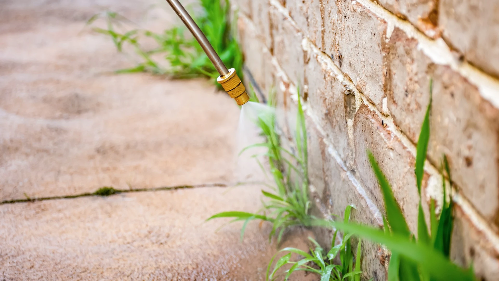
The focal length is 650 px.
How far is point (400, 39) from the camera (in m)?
0.605
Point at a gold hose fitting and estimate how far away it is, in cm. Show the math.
Position in the image: (234, 87)
Endpoints: (225, 74), (245, 102)
Span in the image = sqrt((245 - 225)^2 + (102 - 74)^2) = 34 px
Real span ≈ 4.1 cm
Distance from the camera = focal length * real span / span in the image = 650 * 4.1 / 34 = 78.4 cm
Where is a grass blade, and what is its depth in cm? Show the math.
Position in the image: (422, 144)
Endpoints: (419, 196), (431, 80)
Span in the image = sqrt((431 - 419)^2 + (196 - 80)^2) = 117 px
Real span ≈ 10.2 cm
Distance from the camera = focal length * real span / span in the image = 650 * 10.2 / 117 = 56.7 cm
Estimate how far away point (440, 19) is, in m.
0.549
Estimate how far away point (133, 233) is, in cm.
95.8
